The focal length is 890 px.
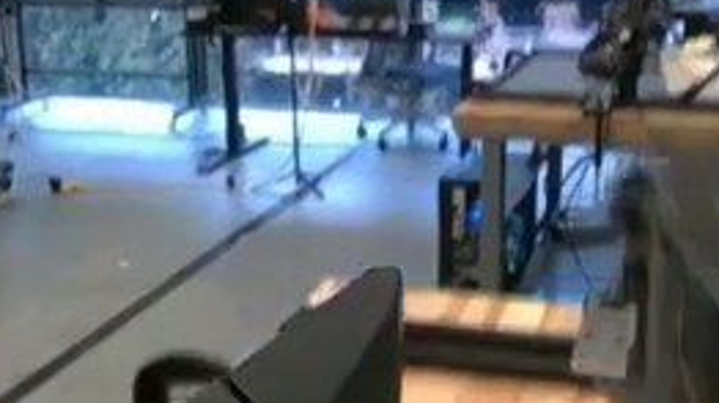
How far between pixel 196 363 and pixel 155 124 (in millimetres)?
4332

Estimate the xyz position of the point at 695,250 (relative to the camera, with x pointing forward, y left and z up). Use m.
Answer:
(0.402, -0.157, -0.023)

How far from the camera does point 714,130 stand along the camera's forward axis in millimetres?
1864

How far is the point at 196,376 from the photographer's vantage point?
0.807 m

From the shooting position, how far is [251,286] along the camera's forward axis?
3.045m

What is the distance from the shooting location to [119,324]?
9.255ft

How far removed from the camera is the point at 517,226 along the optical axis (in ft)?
8.848

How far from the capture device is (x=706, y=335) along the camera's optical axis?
0.094m

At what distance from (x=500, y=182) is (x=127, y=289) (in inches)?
58.27

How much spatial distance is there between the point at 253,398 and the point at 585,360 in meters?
0.795

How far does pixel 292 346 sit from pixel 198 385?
2.469 feet

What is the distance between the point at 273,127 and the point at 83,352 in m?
2.304

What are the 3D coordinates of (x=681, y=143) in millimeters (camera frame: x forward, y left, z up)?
(1890, -712, 126)

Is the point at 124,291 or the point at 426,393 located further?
the point at 124,291

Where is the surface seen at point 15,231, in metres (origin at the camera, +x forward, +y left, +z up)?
(3.667, 1.340, -0.113)

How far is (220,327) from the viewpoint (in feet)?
9.036

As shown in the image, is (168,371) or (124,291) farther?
(124,291)

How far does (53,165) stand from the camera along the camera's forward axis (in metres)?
4.524

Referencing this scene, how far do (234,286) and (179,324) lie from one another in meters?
0.305

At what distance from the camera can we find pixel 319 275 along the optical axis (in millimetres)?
3086
